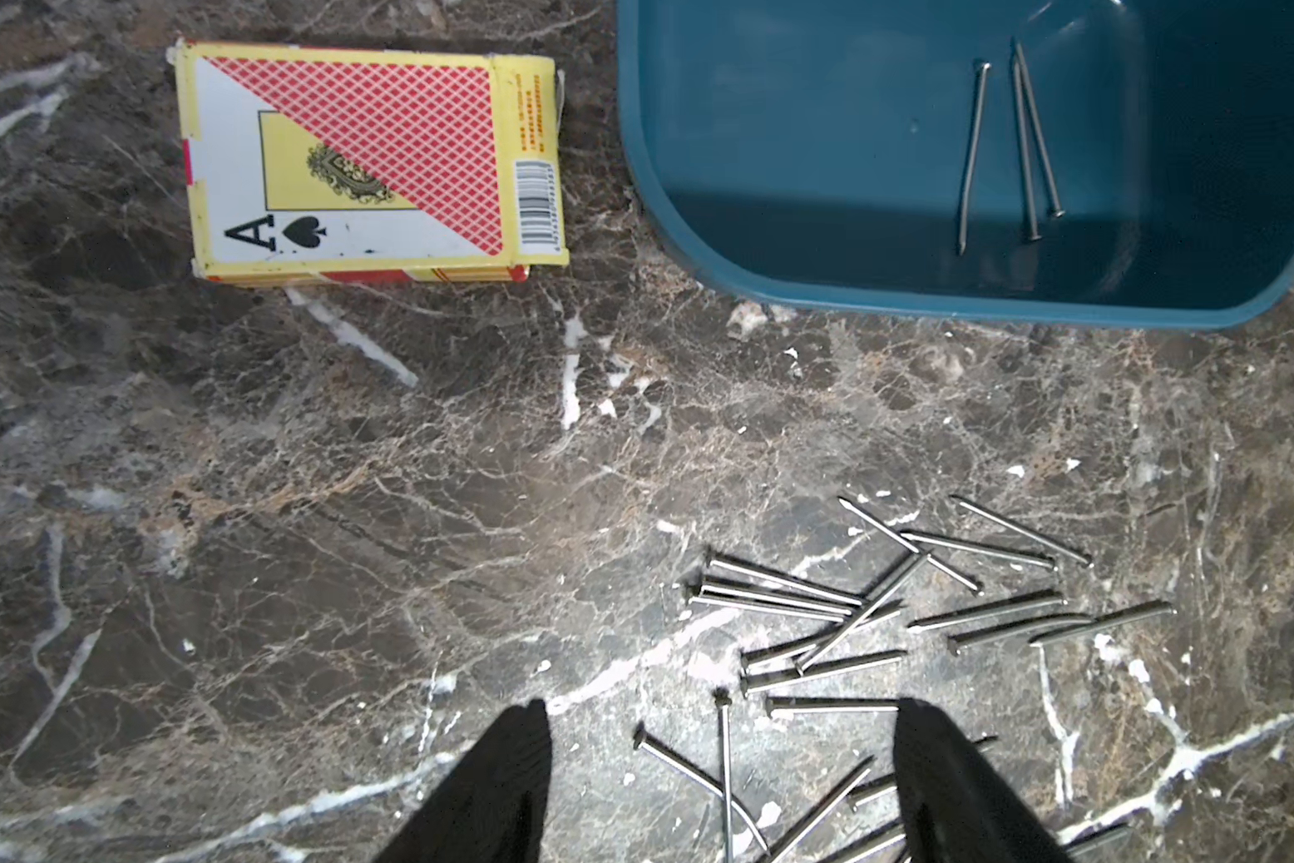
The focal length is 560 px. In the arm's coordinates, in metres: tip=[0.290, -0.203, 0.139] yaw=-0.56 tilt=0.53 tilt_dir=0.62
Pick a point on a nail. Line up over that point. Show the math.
Nail: at (958, 498)
Where the gripper would land: (655, 560)
Error right in the picture ~ 0.130 m
Error up in the picture ~ 0.019 m
Picture right, in the arm's axes = (cos(yaw), sin(yaw)) = (cos(-0.56), sin(-0.56)) = (0.847, -0.531)
Picture up, in the arm's axes = (-sin(yaw), cos(yaw)) = (0.531, 0.847)
Move = error right * picture right + error up * picture up = 0.130 * (0.847, -0.531) + 0.019 * (0.531, 0.847) = (0.120, -0.053) m
Target = tip + move = (0.290, -0.203) + (0.120, -0.053) = (0.410, -0.256) m
Distance to move = sqrt(0.120**2 + (-0.053)**2) = 0.131 m
Already lined up (within 0.02 m)? 0.131 >= 0.02, so no
